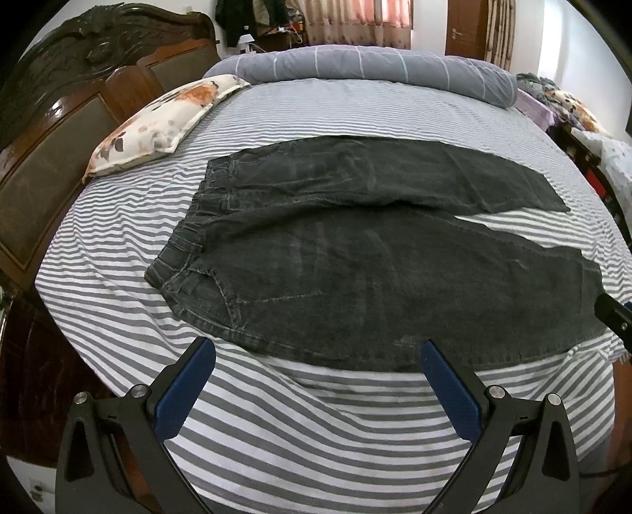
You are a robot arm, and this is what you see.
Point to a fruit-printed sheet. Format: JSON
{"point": null}
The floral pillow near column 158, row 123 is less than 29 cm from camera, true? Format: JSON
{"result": false}
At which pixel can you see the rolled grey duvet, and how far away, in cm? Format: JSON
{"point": [375, 67], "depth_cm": 74}
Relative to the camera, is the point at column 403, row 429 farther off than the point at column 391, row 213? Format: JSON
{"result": false}
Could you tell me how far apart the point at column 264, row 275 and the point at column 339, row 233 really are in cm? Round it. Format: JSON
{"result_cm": 11}
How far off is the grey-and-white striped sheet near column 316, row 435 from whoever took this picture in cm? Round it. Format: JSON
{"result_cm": 18}
